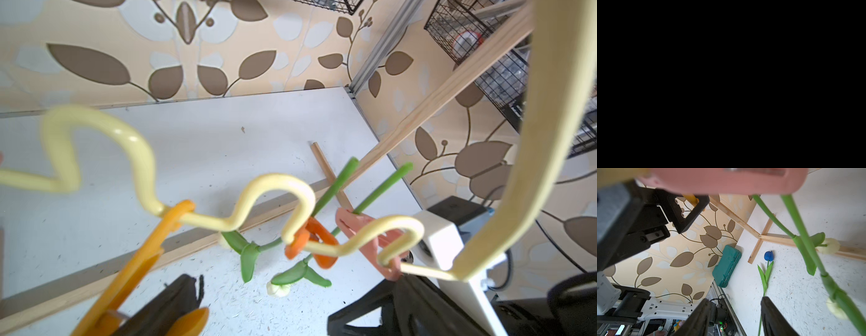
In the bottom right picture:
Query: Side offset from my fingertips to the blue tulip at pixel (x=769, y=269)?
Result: For the blue tulip at pixel (x=769, y=269): 140 millimetres to the right.
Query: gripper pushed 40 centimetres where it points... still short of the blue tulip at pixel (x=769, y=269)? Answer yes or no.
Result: no
